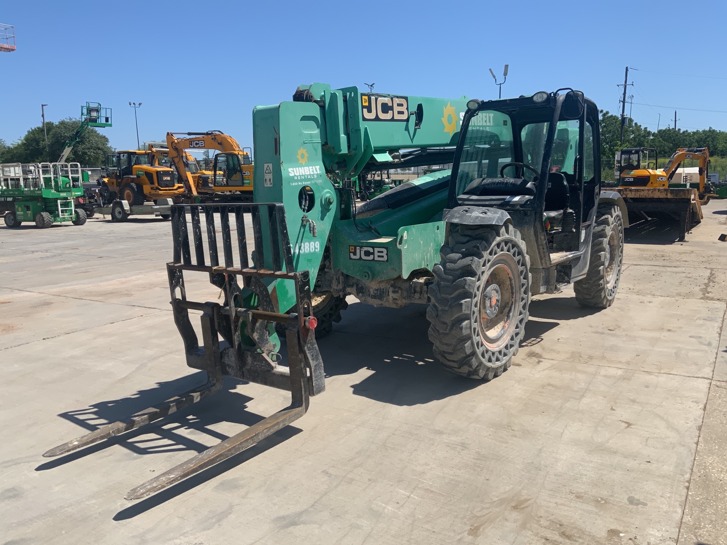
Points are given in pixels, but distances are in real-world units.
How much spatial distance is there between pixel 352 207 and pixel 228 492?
10.1 feet

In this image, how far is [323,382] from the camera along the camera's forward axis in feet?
14.1

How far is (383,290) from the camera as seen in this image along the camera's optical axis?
18.4ft

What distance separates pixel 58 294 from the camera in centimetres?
989

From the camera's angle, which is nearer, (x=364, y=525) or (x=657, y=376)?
(x=364, y=525)

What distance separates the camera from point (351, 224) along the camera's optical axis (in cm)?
578

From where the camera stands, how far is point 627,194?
15242 mm

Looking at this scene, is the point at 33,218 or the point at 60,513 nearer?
the point at 60,513

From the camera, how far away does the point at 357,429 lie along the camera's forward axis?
445cm

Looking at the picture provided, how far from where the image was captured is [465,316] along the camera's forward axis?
4.87m

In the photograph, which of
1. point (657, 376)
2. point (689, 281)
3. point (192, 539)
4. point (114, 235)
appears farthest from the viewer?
point (114, 235)

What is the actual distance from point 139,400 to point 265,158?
242 centimetres

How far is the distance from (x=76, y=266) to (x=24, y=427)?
925 cm

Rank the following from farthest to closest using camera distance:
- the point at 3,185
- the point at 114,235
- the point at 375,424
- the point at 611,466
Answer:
1. the point at 3,185
2. the point at 114,235
3. the point at 375,424
4. the point at 611,466

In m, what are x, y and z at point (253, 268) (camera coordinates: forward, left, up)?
(4.55, 0.87, 0.03)

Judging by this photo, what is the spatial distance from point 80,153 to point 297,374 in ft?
221

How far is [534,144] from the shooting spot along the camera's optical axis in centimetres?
690

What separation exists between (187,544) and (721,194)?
3548 cm

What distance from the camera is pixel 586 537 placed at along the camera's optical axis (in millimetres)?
3088

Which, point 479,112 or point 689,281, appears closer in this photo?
point 479,112

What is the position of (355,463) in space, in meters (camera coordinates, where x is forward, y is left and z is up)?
(3.94, 0.05, -1.30)

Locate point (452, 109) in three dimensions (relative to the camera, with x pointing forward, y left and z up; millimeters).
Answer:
(6648, -1017, 1862)

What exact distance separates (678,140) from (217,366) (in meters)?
70.0
